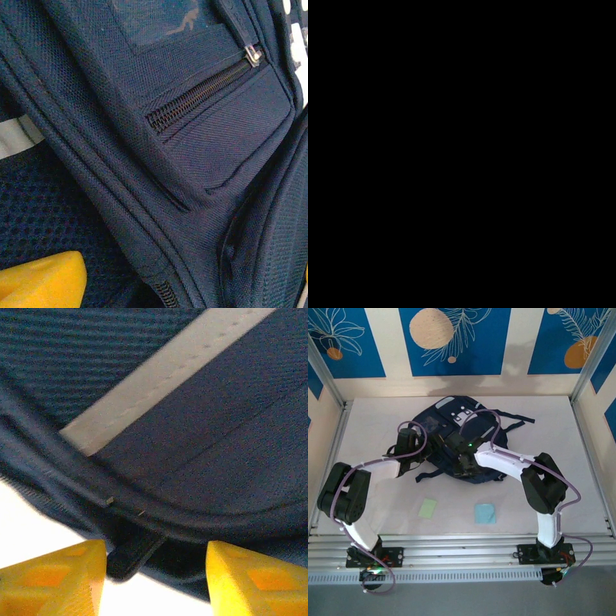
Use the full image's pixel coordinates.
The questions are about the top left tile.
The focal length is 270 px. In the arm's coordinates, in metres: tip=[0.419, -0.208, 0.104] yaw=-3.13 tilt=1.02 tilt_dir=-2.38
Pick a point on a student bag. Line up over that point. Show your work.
Student bag: pixel (232, 137)
Going straight down, the gripper lands at: (180, 262)
Gap right in the image ≈ 0.030 m
Gap up in the image ≈ 0.052 m
Image right, in the arm's axes = (cos(yaw), sin(yaw)) = (cos(-3.13), sin(-3.13)) = (-1.000, -0.012)
Image up, in the arm's axes = (-sin(yaw), cos(yaw)) = (0.012, -1.000)
Move = gap right × image right + gap up × image up = 0.030 × (-1.000, -0.012) + 0.052 × (0.012, -1.000) = (-0.029, -0.052) m
New position = tip + move = (0.419, -0.208) + (-0.029, -0.052) = (0.390, -0.260) m
Length of the move = √((-0.029)² + (-0.052)²) = 0.060 m
Lined up before the move (within 0.02 m)? 0.060 ≥ 0.02, so no
